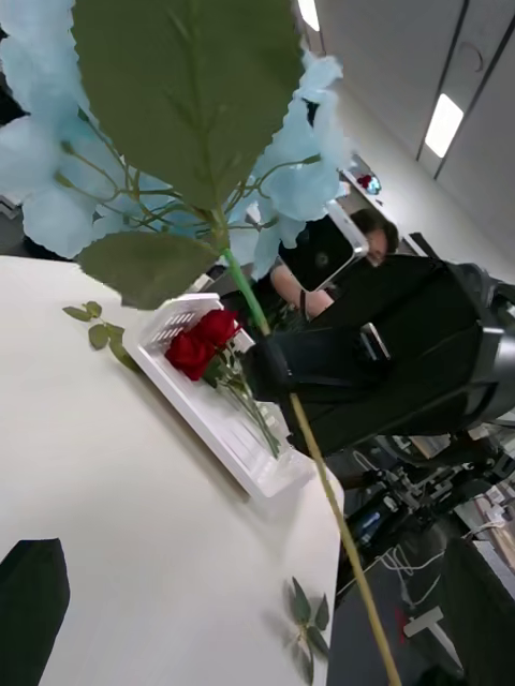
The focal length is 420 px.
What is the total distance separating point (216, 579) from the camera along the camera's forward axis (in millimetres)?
495

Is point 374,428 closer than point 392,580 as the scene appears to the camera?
Yes

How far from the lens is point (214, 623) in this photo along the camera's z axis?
44.8 cm

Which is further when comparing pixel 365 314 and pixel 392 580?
pixel 392 580

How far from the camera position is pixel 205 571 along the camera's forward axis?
49.1 cm

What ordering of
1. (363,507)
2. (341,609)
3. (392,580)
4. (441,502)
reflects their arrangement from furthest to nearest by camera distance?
(392,580), (341,609), (363,507), (441,502)

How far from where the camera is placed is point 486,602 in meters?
0.087

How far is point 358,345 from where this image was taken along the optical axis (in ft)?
0.622

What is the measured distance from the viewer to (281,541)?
657 mm

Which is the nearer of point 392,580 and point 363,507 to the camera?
point 363,507

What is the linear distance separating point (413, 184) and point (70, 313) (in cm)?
550.1

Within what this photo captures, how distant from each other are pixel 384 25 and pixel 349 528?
4.602 metres

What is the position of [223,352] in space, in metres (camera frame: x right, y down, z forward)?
(-0.060, 0.017, 0.813)

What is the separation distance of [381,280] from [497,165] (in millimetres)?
4853

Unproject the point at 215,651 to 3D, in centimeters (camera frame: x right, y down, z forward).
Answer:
(-4.1, 31.5, 42.5)

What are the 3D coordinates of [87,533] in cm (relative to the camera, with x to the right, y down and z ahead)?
(-16.3, 18.6, 40.7)

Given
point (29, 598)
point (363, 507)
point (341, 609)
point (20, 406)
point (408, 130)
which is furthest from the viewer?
point (408, 130)

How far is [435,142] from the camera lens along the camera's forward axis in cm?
464.8

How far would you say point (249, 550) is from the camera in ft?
1.905

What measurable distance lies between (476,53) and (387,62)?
4.156 ft

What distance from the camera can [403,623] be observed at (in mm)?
2397

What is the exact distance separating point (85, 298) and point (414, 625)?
8.608 ft

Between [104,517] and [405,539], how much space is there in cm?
91.5
